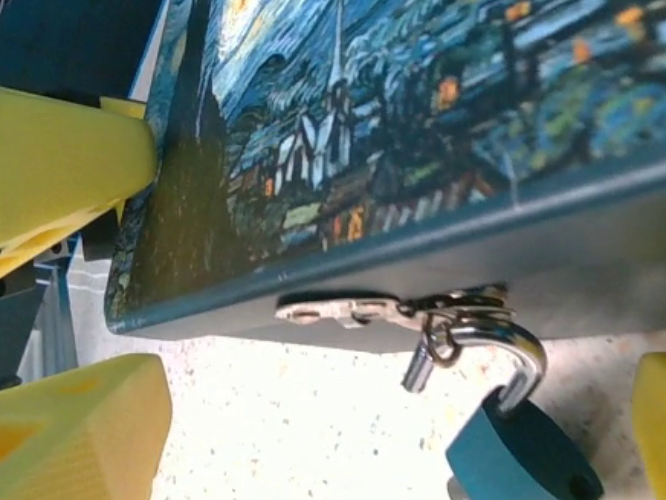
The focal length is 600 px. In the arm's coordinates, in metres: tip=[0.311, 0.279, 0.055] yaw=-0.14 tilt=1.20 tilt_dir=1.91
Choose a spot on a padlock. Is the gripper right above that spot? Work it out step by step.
Padlock: at (523, 467)
Where the gripper would land: (508, 398)
Offset right in the image ≈ 0.003 m
Offset up in the image ≈ -0.011 m
Image right, in the arm's axes = (cos(yaw), sin(yaw)) = (cos(-0.14), sin(-0.14)) = (0.990, -0.140)
Image up, in the arm's axes = (-sin(yaw), cos(yaw)) = (0.140, 0.990)
Move = offset right × image right + offset up × image up = 0.003 × (0.990, -0.140) + (-0.011) × (0.140, 0.990) = (0.001, -0.011) m
New position = tip + move = (0.311, 0.279) + (0.001, -0.011) = (0.312, 0.268) m
Distance to move = √(0.001² + (-0.011)²) = 0.011 m
Lined up (within 0.02 m)? 0.011 < 0.02, so yes
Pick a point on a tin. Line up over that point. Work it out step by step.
Tin: at (512, 19)
Where the gripper would land: (508, 398)
Offset right in the image ≈ 0.052 m
Offset up in the image ≈ 0.021 m
Image right, in the arm's axes = (cos(yaw), sin(yaw)) = (cos(-0.14), sin(-0.14)) = (0.990, -0.140)
Image up, in the arm's axes = (-sin(yaw), cos(yaw)) = (0.140, 0.990)
Move = offset right × image right + offset up × image up = 0.052 × (0.990, -0.140) + 0.021 × (0.140, 0.990) = (0.054, 0.014) m
New position = tip + move = (0.311, 0.279) + (0.054, 0.014) = (0.365, 0.293) m
Distance to move = √(0.054² + 0.014²) = 0.056 m
Lined up already (within 0.02 m)? 0.056 ≥ 0.02, so no
